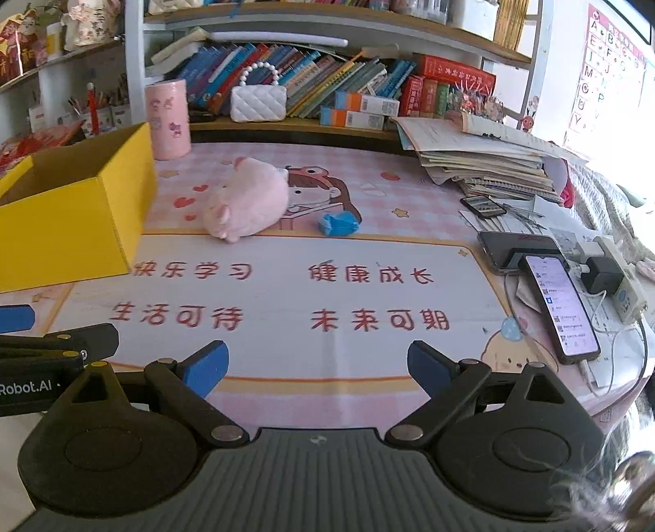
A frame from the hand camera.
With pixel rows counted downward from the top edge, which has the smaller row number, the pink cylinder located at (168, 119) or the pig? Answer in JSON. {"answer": "the pink cylinder"}
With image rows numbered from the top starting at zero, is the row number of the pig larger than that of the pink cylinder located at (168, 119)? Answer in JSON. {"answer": "yes"}
